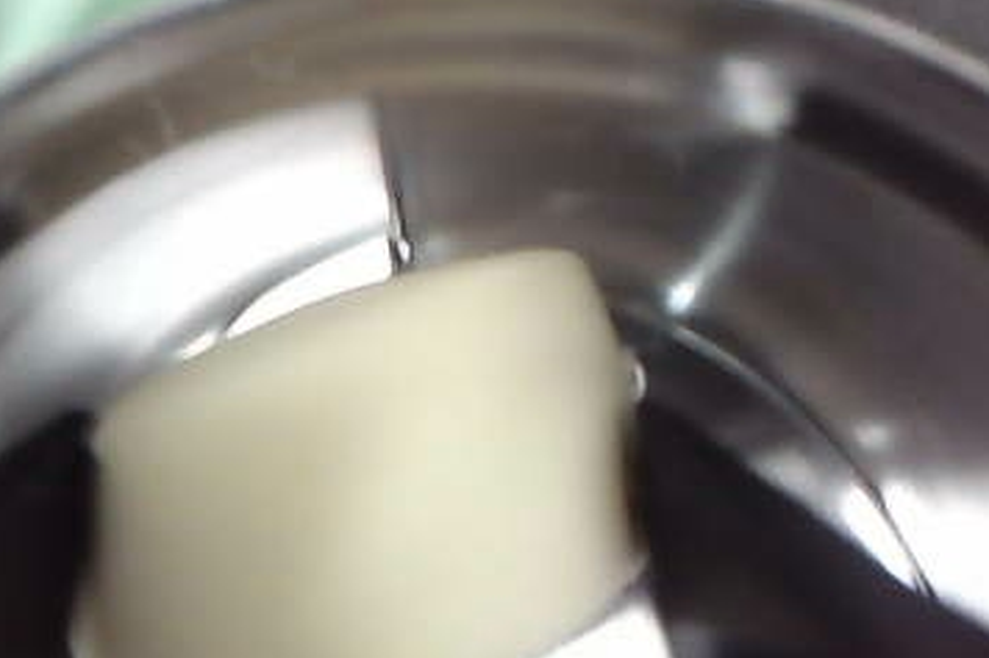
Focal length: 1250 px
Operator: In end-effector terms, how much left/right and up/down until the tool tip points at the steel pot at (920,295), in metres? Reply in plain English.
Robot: For the TCP to aim directly at the steel pot at (920,295), the required in-plane correction is 0.046m to the right and 0.022m up.
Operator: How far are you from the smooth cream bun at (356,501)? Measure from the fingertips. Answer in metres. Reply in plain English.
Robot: The straight-line distance between the gripper tips and the smooth cream bun at (356,501) is 0.016m.
